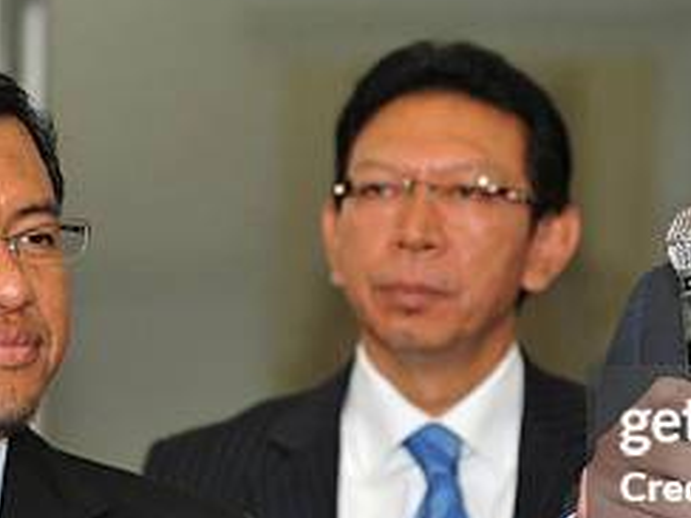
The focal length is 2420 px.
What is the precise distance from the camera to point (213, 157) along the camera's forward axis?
6931 mm

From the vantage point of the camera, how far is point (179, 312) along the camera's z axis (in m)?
6.90

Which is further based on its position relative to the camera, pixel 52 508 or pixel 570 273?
pixel 570 273

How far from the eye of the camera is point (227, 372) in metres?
6.88

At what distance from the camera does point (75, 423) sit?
6784mm

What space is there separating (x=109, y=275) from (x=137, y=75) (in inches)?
23.1

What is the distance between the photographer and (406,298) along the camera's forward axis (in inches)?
140

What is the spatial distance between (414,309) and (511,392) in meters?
0.20

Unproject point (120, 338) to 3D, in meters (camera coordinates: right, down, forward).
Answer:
(-0.64, 0.22, 6.87)

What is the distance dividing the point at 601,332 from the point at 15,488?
13.9 ft

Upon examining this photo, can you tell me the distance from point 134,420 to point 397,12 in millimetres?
1397

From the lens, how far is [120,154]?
691 cm

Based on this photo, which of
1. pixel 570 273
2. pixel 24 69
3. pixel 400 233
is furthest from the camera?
pixel 570 273

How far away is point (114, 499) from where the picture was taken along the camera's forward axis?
107 inches

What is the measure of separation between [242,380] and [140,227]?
1.71 feet

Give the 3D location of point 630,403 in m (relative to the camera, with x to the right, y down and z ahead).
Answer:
(0.25, 0.13, 2.11)

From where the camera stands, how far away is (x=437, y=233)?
3.57 m

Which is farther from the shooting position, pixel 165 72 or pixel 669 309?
pixel 165 72

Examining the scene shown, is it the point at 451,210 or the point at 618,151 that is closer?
the point at 451,210

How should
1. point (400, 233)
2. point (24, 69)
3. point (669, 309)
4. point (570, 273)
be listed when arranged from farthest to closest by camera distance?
1. point (570, 273)
2. point (24, 69)
3. point (400, 233)
4. point (669, 309)

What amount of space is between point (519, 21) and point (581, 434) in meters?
3.57

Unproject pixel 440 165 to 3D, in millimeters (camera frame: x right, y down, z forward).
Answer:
(143, -140, 3640)

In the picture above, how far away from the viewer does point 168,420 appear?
687 cm
